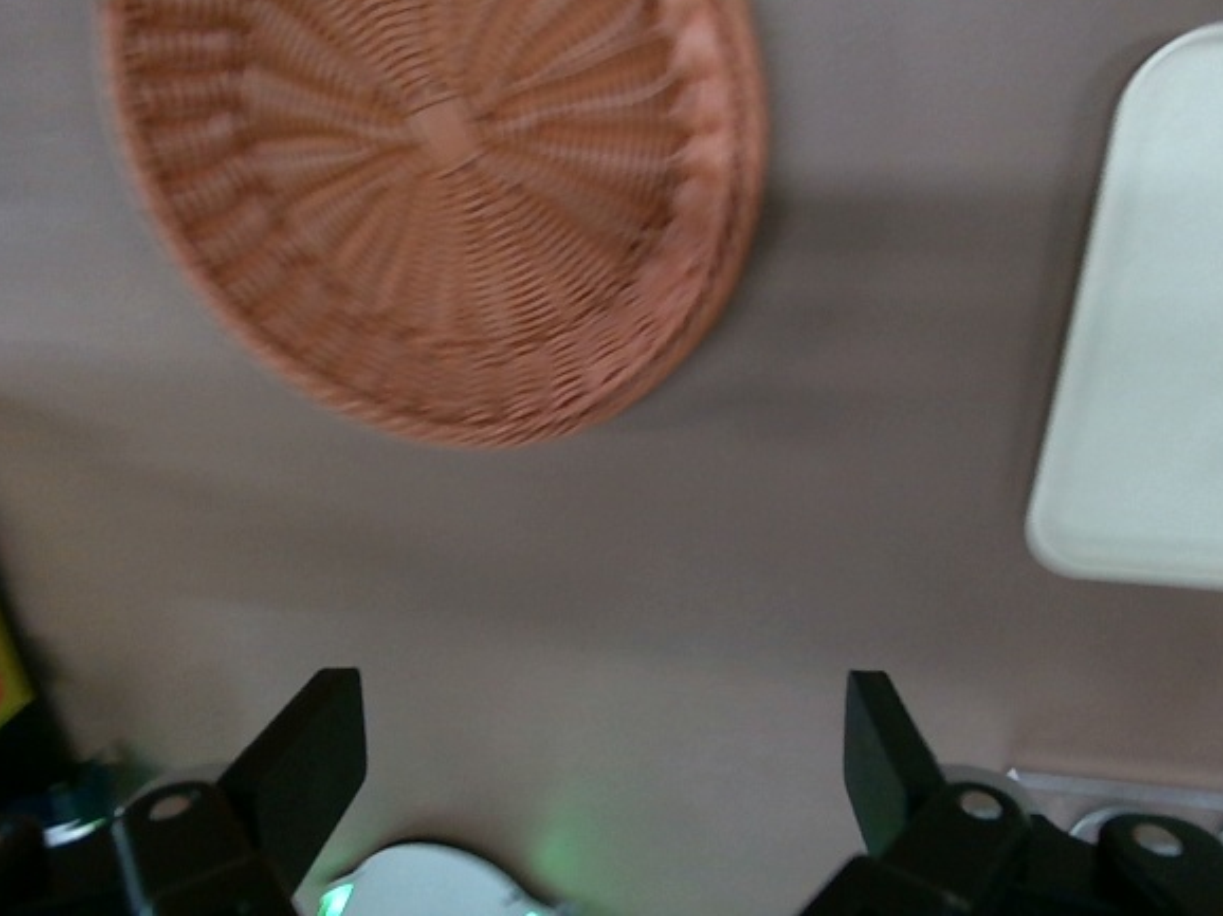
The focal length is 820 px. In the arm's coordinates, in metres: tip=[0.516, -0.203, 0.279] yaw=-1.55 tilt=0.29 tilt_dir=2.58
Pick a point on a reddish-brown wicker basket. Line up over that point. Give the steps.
Reddish-brown wicker basket: pixel (434, 155)
Going straight down, the gripper lands at: (732, 308)
Gap right in the picture ≈ -0.145 m
Gap up in the picture ≈ 0.075 m
Picture right, in the arm's axes = (cos(yaw), sin(yaw)) = (cos(-1.55), sin(-1.55)) = (0.021, -1.000)
Picture up, in the arm's axes = (-sin(yaw), cos(yaw)) = (1.000, 0.021)
Move = gap right × picture right + gap up × picture up = -0.145 × (0.021, -1.000) + 0.075 × (1.000, 0.021) = (0.072, 0.147) m
New position = tip + move = (0.516, -0.203) + (0.072, 0.147) = (0.588, -0.056) m
Length of the move = √(0.072² + 0.147²) = 0.164 m
Lined up before the move (within 0.02 m)? 0.164 ≥ 0.02, so no
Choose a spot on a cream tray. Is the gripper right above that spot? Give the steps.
Cream tray: pixel (1217, 324)
Going straight down, the gripper lands at: (732, 308)
Gap right in the picture ≈ 0.227 m
Gap up in the picture ≈ 0.001 m
Picture right, in the arm's axes = (cos(yaw), sin(yaw)) = (cos(-1.55), sin(-1.55)) = (0.021, -1.000)
Picture up, in the arm's axes = (-sin(yaw), cos(yaw)) = (1.000, 0.021)
Move = gap right × picture right + gap up × picture up = 0.227 × (0.021, -1.000) + 0.001 × (1.000, 0.021) = (0.006, -0.227) m
New position = tip + move = (0.516, -0.203) + (0.006, -0.227) = (0.522, -0.430) m
Length of the move = √(0.006² + (-0.227)²) = 0.227 m
Lined up (within 0.02 m)? 0.227 ≥ 0.02, so no
